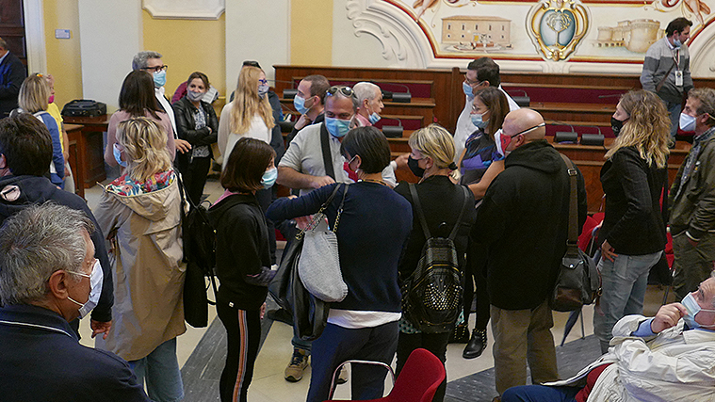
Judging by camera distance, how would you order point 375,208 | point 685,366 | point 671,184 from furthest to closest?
point 671,184 → point 375,208 → point 685,366

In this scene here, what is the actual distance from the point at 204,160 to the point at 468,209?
11.1ft

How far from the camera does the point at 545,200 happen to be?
3.32 metres

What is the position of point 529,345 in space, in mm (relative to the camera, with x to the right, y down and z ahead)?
(841, 703, 3665)

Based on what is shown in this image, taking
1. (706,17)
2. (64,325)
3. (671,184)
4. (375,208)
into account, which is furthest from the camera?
(706,17)

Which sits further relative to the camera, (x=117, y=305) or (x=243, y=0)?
(x=243, y=0)

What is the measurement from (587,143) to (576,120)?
1720 mm

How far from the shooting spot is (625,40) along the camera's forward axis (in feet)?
28.1

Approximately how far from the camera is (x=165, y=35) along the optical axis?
28.7 ft

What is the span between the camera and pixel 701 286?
254cm

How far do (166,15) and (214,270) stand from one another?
20.3ft

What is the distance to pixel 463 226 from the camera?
323 centimetres

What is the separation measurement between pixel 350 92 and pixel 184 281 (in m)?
1.64

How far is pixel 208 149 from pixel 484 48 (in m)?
4.07

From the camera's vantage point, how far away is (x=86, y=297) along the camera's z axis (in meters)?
1.79

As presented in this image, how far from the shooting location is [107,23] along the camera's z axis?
8602 mm

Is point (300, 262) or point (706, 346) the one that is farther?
point (300, 262)

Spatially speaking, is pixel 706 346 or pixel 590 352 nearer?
pixel 706 346

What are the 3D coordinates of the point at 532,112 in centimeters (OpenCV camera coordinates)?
(83, -42, 353)

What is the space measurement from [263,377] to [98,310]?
1457 millimetres

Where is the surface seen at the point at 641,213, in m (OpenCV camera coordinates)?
(1.46, 0.06, 3.85)

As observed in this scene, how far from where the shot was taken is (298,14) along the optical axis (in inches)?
343

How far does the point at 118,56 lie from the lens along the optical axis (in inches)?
341
